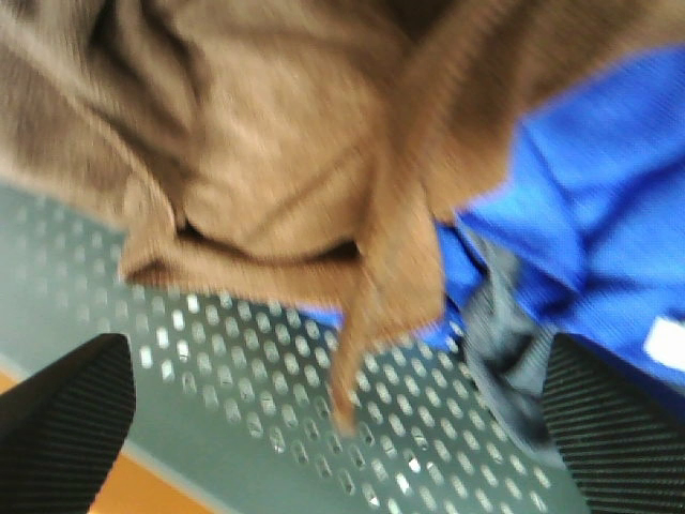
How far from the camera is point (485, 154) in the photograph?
0.541 feet

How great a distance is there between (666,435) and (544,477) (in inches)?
6.14

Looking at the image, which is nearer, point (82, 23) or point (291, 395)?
point (82, 23)

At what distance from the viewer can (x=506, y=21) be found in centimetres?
14.6

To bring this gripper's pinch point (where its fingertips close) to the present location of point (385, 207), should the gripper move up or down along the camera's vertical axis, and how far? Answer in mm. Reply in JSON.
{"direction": "up", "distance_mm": 40}

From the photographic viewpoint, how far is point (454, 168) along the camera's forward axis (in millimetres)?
169

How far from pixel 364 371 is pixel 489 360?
0.056 meters

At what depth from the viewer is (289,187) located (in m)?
0.208

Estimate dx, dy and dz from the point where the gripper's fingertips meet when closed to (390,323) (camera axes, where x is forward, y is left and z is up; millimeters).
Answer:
(78, -19, -2)

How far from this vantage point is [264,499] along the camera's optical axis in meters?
0.192

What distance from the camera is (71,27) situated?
6.11 inches

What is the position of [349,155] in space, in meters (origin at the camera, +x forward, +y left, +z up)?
(0.193, -0.003, 0.029)

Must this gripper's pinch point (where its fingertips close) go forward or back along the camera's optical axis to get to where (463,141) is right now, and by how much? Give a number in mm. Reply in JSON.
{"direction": "forward", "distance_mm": 43}

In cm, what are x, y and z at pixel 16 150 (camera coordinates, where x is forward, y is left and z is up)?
(17.6, 10.7, 2.8)

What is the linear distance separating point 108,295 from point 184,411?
0.204 ft

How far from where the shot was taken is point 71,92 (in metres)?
0.165

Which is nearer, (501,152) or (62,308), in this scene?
(501,152)

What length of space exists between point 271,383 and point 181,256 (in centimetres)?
6.6

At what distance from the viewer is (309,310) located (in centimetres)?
24.1

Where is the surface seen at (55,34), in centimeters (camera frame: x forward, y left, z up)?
(15.4, 8.2, 5.7)

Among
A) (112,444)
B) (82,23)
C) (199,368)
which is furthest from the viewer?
(199,368)

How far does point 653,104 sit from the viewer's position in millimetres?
149

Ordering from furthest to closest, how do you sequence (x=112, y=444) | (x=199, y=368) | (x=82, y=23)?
(x=199, y=368) → (x=82, y=23) → (x=112, y=444)

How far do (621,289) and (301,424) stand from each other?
0.422ft

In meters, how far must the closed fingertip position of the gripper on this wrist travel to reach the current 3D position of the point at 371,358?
0.123

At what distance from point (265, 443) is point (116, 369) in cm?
10.9

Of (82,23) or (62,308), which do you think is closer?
(82,23)
